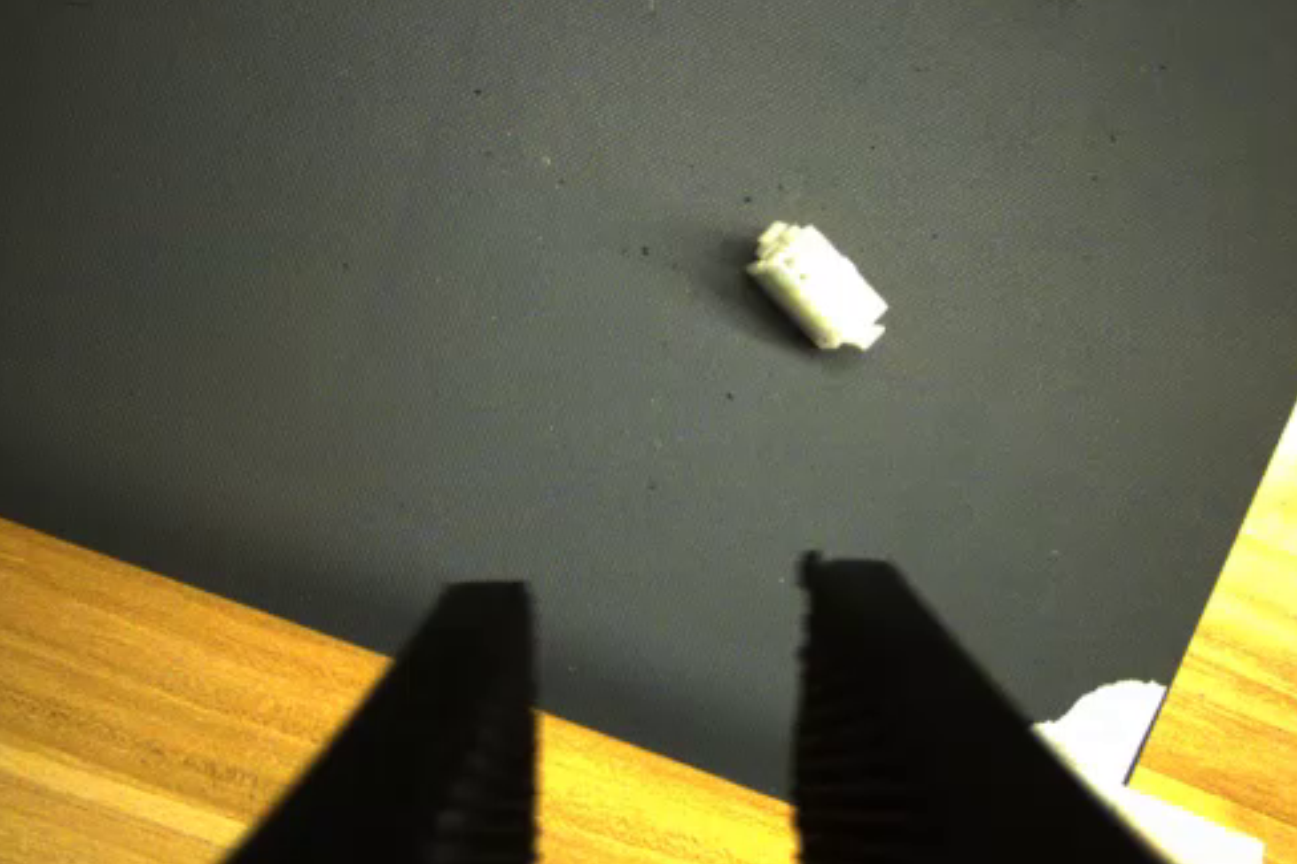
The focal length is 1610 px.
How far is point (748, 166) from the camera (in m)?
0.274
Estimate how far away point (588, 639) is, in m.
0.277
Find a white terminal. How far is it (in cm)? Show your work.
Position in the image: (814, 283)
Opposite edges: (763, 233), (874, 344)
Size in the image = √((874 - 763)² + (344 - 233)²) = 157 px
Actual size ≈ 2.6 cm
Distance from the camera = focal length × actual size / size in the image = 1610 × 2.6 / 157 = 26.7 cm
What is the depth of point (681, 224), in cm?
27.3
